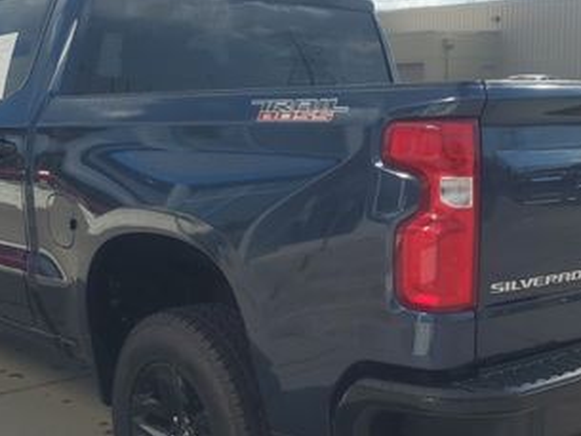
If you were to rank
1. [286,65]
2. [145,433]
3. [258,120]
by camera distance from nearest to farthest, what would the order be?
1. [258,120]
2. [145,433]
3. [286,65]

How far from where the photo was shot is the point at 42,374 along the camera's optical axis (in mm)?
5506

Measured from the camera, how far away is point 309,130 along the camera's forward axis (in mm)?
2686

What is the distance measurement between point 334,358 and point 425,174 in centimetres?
56

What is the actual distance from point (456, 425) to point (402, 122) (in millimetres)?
752

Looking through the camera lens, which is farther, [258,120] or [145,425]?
[145,425]

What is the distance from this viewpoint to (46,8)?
13.5 ft

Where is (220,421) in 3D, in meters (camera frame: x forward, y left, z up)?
(2.95, 0.21, -0.60)

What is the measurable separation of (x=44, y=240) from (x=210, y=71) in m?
0.99

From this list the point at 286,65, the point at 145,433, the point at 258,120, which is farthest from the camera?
the point at 286,65

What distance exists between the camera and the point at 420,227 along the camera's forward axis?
2411 millimetres

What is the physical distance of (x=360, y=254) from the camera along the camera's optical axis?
2512 millimetres

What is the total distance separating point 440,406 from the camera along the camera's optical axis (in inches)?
93.0

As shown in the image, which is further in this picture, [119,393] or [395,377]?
[119,393]

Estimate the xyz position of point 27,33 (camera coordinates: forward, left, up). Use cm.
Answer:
(423, 109, 76)

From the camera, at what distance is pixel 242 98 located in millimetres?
2964

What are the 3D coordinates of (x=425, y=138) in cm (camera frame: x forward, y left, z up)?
(242, -33, 19)

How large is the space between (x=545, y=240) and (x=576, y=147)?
0.28m

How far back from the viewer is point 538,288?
258 cm

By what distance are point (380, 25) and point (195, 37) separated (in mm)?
1086

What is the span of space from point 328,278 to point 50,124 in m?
1.59

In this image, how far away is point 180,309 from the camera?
322 centimetres

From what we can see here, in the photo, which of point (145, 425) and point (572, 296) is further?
point (145, 425)
